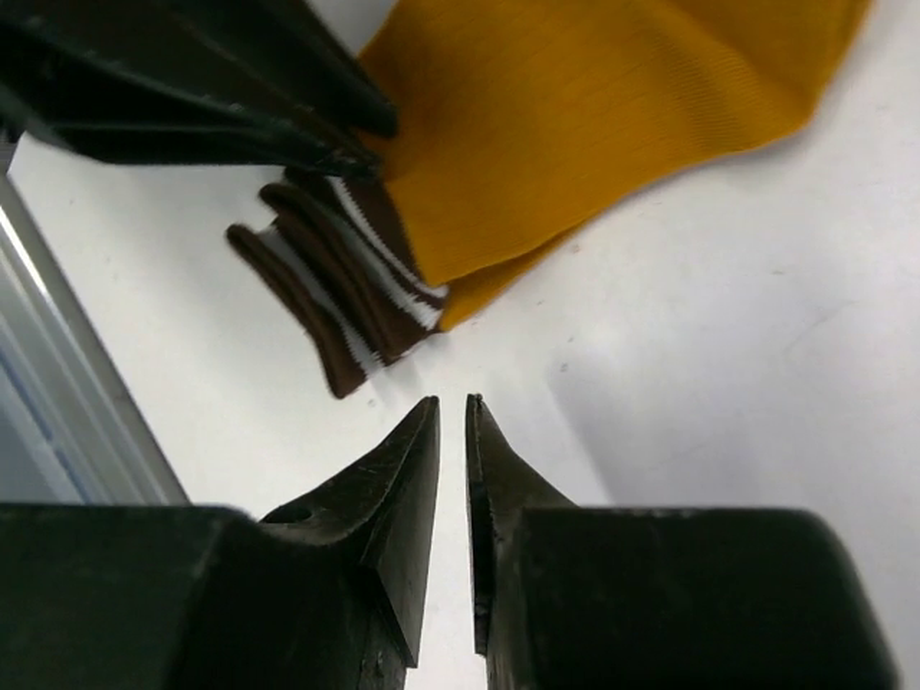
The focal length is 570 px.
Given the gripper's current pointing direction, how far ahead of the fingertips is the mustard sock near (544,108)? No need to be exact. Approximately 0.07 metres
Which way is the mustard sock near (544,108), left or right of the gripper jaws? Right
